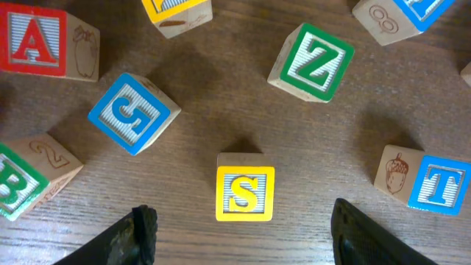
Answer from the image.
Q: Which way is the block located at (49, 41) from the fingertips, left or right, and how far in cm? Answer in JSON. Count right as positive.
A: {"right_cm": -8.5}
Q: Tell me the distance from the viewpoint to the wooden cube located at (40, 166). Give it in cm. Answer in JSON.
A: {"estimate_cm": 12.0}
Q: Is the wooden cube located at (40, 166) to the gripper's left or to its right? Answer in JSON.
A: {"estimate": "left"}
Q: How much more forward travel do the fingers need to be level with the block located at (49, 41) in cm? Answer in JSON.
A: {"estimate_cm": 4.6}
